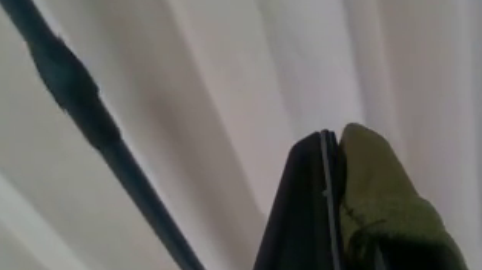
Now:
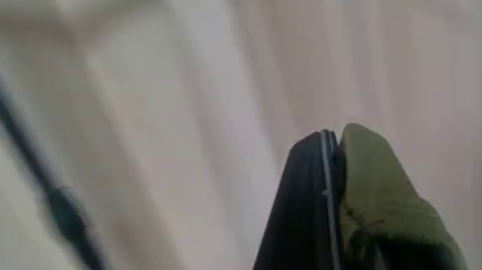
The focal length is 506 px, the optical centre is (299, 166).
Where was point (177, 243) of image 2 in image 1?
[229, 127]
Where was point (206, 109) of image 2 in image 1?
out of view
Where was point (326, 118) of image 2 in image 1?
out of view
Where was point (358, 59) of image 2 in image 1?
out of view
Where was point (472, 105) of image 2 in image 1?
out of view
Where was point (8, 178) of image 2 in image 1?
hidden
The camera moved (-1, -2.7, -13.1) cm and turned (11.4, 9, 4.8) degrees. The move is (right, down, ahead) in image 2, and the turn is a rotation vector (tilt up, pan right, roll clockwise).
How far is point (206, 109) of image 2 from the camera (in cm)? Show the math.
Match in image 1: out of view, so can't triangulate
Depth by eye ≈ 63.2 cm
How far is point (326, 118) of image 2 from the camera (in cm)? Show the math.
Match in image 1: out of view, so can't triangulate
Depth by eye ≈ 76.4 cm
